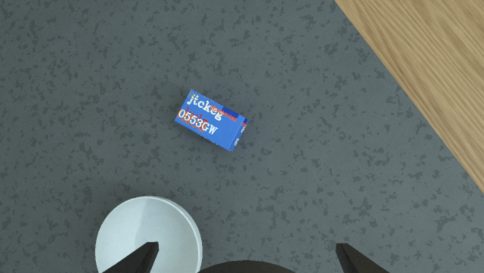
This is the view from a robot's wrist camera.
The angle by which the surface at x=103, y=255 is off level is 81 degrees.
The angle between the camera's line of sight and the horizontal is 79 degrees.
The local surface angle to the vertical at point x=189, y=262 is 54 degrees.
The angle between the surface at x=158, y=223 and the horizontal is 0 degrees.
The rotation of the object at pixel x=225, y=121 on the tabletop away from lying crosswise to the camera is 29 degrees.
